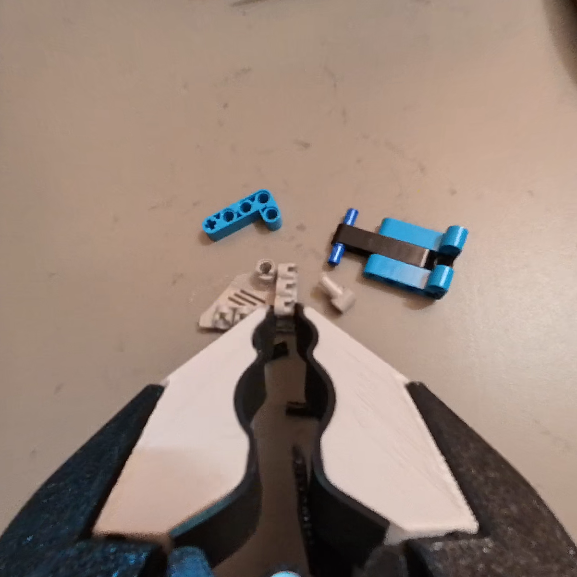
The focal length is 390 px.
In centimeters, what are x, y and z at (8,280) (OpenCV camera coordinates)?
(-12.6, -0.1, 17.7)

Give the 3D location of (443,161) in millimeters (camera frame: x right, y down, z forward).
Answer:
(64, -50, 171)

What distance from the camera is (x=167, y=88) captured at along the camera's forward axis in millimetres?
199

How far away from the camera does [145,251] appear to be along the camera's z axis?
6.86 inches

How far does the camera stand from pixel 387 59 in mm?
189

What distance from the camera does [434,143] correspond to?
0.17 metres

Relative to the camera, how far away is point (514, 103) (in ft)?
0.57

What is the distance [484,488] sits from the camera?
0.211 feet

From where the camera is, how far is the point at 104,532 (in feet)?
0.19

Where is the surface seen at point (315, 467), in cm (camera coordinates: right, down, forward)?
(0.5, 3.5, 6.9)

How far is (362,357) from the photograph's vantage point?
102mm

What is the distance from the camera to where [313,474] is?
0.230ft
